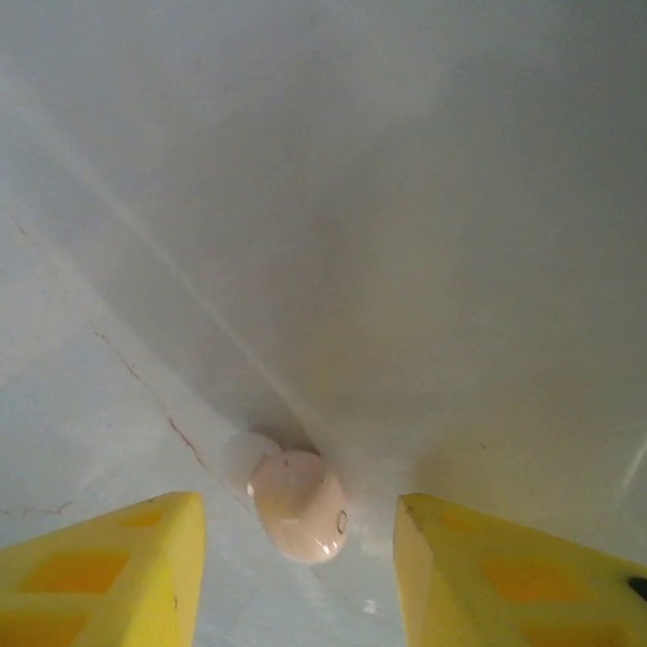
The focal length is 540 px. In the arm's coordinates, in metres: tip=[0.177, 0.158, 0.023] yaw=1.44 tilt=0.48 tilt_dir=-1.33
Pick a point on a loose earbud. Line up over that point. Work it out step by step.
Loose earbud: pixel (298, 509)
Going straight down, the gripper lands at: (300, 519)
Error right in the picture ≈ 0.001 m
Error up in the picture ≈ 0.006 m
Picture right, in the arm's axes = (cos(yaw), sin(yaw)) = (cos(1.44), sin(1.44)) = (0.130, 0.991)
Picture up, in the arm's axes = (-sin(yaw), cos(yaw)) = (-0.991, 0.130)
Move = error right × picture right + error up × picture up = 0.001 × (0.130, 0.991) + 0.006 × (-0.991, 0.130) = (-0.006, 0.002) m
Goal = tip + move = (0.177, 0.158) + (-0.006, 0.002) = (0.171, 0.160) m
Length of the move = √((-0.006)² + 0.002²) = 0.006 m
Lined up already (within 0.02 m)? 0.006 < 0.02, so yes
